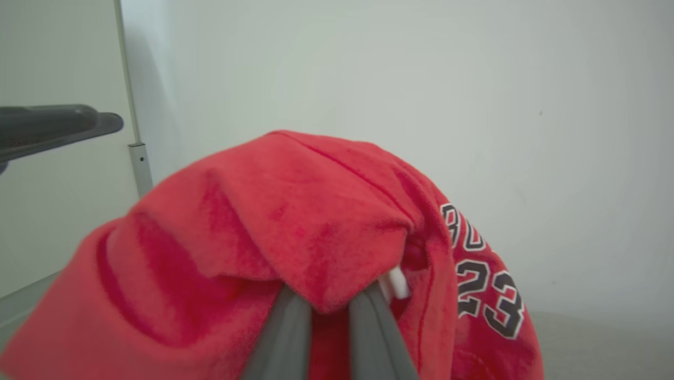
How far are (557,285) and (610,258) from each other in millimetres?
110

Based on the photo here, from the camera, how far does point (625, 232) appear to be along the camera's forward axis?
483mm

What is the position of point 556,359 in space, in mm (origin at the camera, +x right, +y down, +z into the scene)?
(271, 208, 304)

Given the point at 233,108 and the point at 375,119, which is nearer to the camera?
the point at 375,119

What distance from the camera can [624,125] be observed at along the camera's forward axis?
448 millimetres

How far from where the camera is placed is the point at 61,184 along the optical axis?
2.050ft

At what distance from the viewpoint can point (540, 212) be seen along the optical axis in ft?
1.77

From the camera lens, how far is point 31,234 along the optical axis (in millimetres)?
579

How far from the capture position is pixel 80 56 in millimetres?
624

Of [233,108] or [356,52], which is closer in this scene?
[356,52]

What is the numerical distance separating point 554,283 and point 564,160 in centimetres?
26.9

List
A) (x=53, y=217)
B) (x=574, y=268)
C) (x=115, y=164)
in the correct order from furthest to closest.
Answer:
(x=115, y=164) > (x=53, y=217) > (x=574, y=268)

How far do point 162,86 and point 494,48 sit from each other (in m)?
0.97

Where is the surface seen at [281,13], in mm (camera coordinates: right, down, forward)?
(-132, -413, 664)

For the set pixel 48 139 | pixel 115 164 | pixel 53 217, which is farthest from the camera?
pixel 115 164

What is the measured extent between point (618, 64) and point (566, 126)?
0.11m

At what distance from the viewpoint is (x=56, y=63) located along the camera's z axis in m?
0.58

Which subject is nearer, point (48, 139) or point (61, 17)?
point (48, 139)

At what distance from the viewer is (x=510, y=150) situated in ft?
1.76

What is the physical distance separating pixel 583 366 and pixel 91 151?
3.429 ft

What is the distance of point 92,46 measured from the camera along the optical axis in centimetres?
64.2

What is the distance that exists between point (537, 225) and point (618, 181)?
0.15m

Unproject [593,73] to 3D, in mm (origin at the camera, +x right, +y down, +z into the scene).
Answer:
(430, -197, 451)
